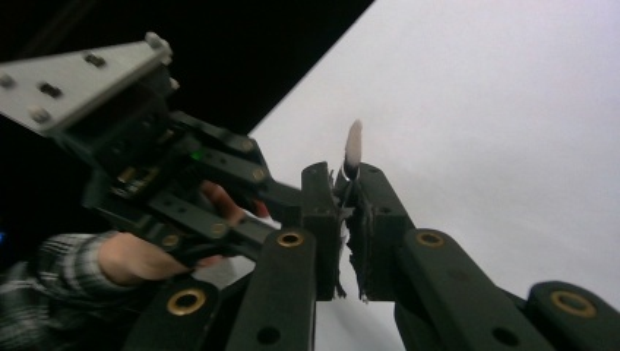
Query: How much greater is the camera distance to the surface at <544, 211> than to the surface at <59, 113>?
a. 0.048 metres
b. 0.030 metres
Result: a
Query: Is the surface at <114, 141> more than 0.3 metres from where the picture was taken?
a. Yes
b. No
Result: b
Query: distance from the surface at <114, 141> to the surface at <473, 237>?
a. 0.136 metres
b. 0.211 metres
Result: b
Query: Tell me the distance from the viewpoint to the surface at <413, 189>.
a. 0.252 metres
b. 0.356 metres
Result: a
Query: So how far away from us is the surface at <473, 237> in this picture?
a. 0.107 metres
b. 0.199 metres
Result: b
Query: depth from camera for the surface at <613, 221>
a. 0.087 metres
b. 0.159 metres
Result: b
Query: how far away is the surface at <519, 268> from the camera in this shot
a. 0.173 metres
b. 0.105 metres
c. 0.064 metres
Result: a
